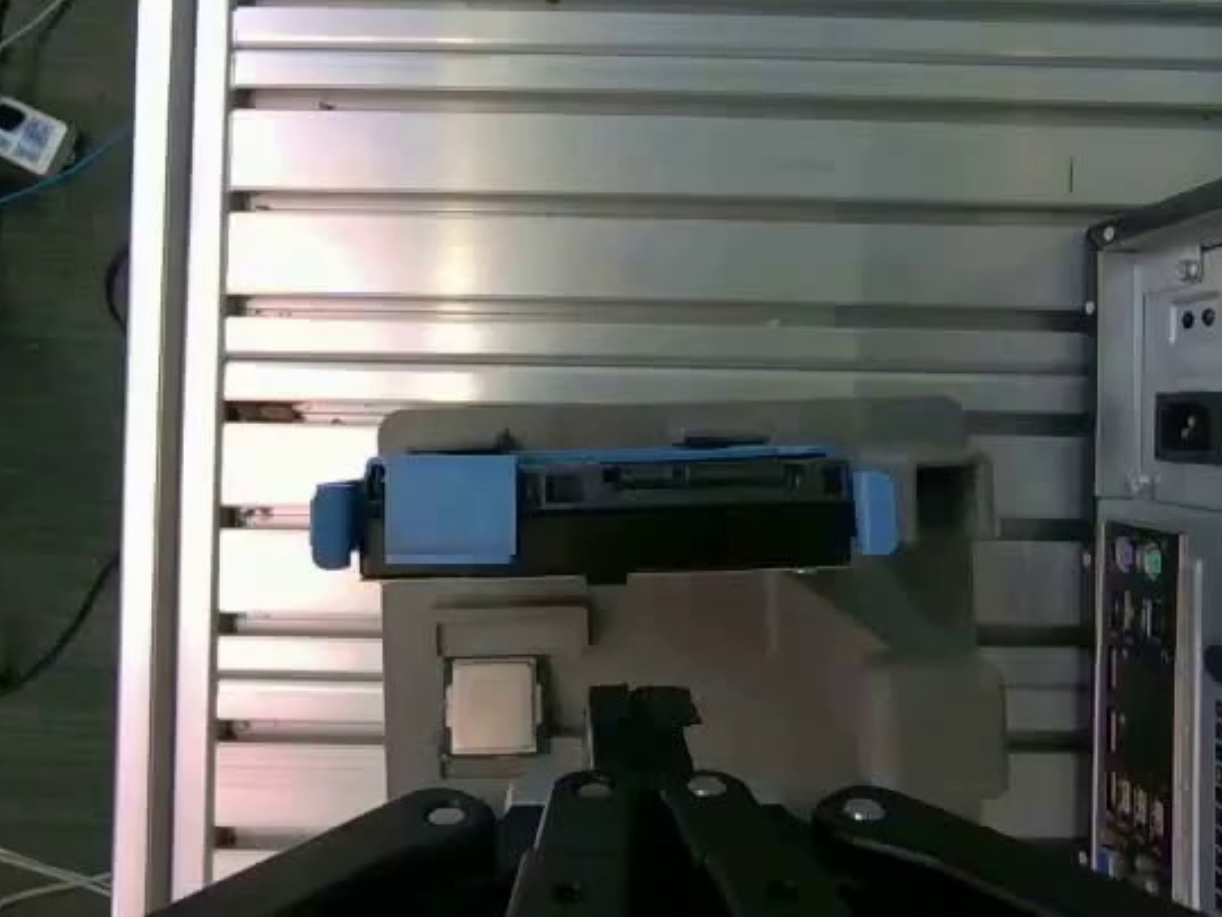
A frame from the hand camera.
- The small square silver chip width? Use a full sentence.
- The breadth of the small square silver chip is about 3.5cm.
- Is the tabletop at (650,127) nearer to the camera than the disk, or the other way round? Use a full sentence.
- Comparing the disk and the tabletop, the smaller distance from the camera belongs to the disk.
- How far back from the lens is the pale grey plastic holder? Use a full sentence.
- In camera coordinates, the pale grey plastic holder has a depth of 32.8cm.
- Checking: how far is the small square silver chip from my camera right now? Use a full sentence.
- The estimated depth of the small square silver chip from the camera is 31.7cm.
